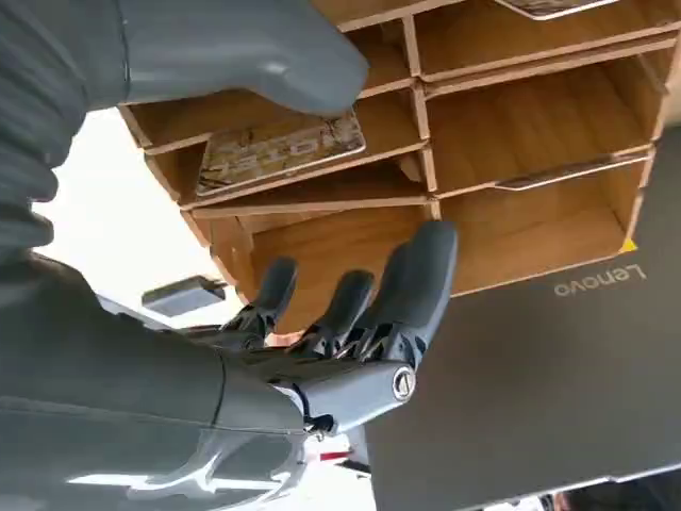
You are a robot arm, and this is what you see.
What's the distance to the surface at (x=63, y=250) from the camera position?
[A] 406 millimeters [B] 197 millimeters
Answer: A
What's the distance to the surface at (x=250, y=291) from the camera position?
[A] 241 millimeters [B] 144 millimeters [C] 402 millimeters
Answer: A
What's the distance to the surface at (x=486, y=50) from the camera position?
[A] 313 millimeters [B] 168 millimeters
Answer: B
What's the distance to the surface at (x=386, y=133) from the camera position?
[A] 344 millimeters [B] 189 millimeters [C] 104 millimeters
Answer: B
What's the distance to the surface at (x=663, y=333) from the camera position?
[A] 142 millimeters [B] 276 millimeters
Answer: B
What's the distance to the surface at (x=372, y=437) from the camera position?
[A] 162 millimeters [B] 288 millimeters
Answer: B
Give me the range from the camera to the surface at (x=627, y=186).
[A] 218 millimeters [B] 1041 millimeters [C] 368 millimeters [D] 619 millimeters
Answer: A
